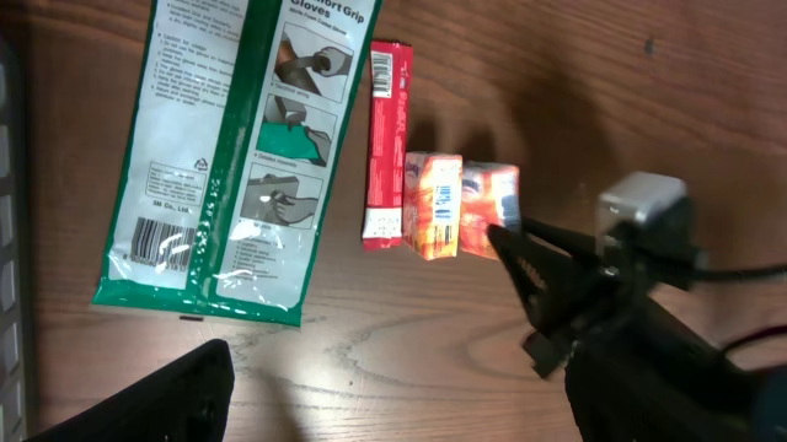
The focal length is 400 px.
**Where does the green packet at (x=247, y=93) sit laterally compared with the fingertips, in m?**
Left: 0.098 meters

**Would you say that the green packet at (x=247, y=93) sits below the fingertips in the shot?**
No

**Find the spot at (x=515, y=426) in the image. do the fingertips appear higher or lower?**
Higher

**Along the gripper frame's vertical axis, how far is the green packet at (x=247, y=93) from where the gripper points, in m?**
Up: 0.033 meters

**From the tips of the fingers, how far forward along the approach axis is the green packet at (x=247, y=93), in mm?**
Approximately 201 millimeters

